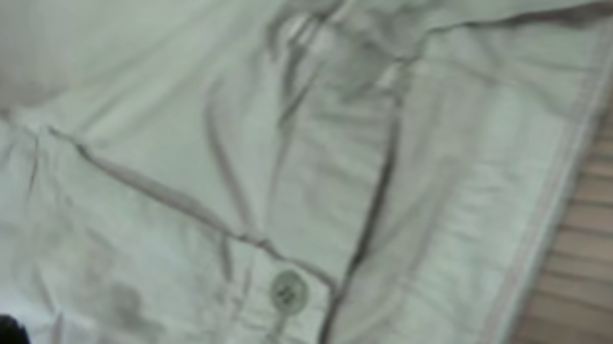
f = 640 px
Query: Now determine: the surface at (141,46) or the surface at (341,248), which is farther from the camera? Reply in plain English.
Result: Between the surface at (141,46) and the surface at (341,248), the object deeper in the scene is the surface at (141,46).
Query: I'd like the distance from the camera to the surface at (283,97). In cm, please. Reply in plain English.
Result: In camera coordinates, the surface at (283,97) has a depth of 29.6 cm.
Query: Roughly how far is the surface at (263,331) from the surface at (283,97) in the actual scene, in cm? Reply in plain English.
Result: Between the surface at (263,331) and the surface at (283,97), the distance is 10.3 cm.
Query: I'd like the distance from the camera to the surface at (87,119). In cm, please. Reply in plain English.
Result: Judging by eye, the surface at (87,119) is 35.9 cm from the camera.
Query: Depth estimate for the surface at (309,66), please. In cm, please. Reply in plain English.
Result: The picture puts the surface at (309,66) at a depth of 29.2 cm.
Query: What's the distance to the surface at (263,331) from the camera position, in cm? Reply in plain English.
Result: The estimated depth of the surface at (263,331) from the camera is 28.1 cm.
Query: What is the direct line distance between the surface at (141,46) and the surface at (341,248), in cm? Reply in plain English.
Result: Taking depth into account, the surface at (141,46) and the surface at (341,248) are 16.5 cm apart.
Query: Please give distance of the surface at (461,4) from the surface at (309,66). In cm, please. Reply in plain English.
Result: As the crow flies, the surface at (461,4) to the surface at (309,66) is 7.4 cm.
